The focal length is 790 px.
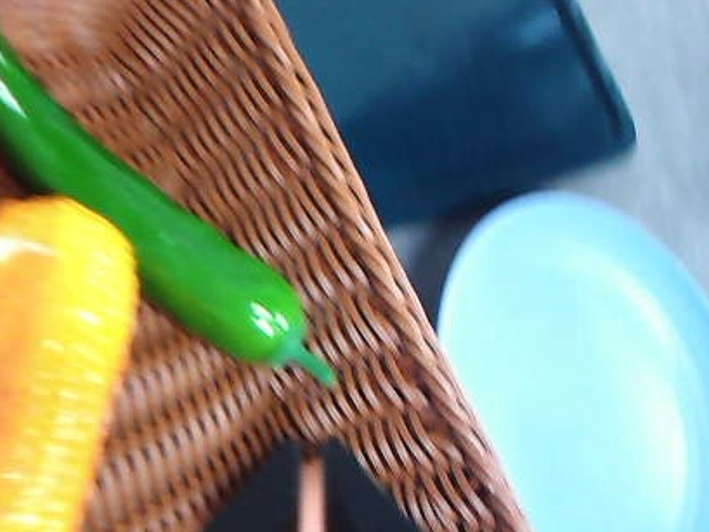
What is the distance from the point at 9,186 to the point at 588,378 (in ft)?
0.90

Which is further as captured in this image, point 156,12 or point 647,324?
point 647,324

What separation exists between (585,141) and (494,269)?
0.12 m

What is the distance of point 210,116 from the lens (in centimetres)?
28.0

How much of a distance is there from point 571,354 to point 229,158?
201 mm

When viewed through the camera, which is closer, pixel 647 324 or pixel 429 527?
pixel 429 527

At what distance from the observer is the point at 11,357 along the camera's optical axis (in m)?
0.19

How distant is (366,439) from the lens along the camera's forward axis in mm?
265

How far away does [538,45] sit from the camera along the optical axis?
45.0cm

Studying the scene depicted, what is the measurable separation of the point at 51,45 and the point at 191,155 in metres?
0.06

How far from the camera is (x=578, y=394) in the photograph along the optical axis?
37.8 centimetres

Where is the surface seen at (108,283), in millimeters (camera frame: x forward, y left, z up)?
(213, 67, -5)

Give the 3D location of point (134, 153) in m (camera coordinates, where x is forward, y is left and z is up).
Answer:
(0.281, 0.079, 0.041)

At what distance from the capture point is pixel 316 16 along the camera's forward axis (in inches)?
14.24

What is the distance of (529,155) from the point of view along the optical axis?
41.4cm

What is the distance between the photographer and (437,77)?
1.293 ft

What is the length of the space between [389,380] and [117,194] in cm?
10.6

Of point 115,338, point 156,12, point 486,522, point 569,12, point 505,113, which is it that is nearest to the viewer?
point 115,338

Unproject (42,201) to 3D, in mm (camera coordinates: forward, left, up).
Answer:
(216, 87, 18)

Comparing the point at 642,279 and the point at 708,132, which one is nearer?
the point at 642,279

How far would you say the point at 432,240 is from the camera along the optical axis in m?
0.36

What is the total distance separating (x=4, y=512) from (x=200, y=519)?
0.08 metres

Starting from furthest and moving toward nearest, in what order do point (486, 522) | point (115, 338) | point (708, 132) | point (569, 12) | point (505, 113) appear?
point (708, 132)
point (569, 12)
point (505, 113)
point (486, 522)
point (115, 338)
